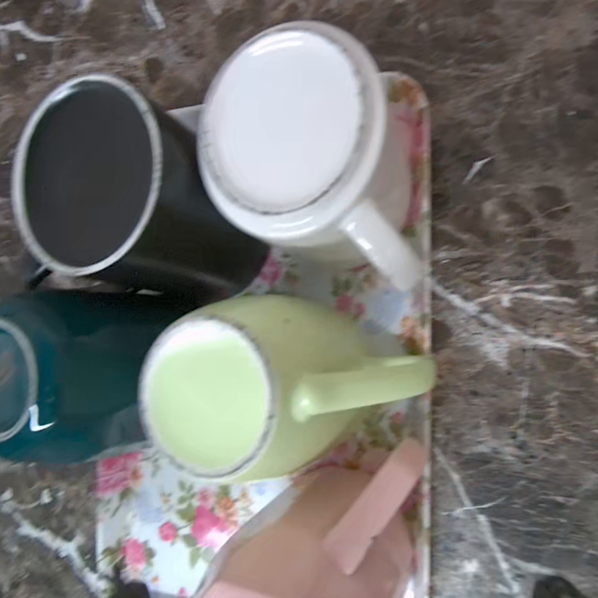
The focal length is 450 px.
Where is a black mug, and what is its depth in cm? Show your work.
Location: (119, 218)
Edge pixels: (39, 262), (196, 157)
Span in the image = sqrt((196 - 39)^2 + (262 - 157)^2) = 189 px
Actual span: about 8.0 cm
Distance from the camera = focal length * actual span / span in the image = 450 * 8.0 / 189 = 19.0 cm
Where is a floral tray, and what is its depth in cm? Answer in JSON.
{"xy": [168, 517], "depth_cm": 29.3}
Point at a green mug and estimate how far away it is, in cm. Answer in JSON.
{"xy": [262, 377], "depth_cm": 15.6}
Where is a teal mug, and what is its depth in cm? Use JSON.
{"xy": [47, 358], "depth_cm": 17.6}
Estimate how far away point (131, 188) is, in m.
0.182
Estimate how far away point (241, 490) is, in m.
0.277
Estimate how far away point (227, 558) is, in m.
0.171
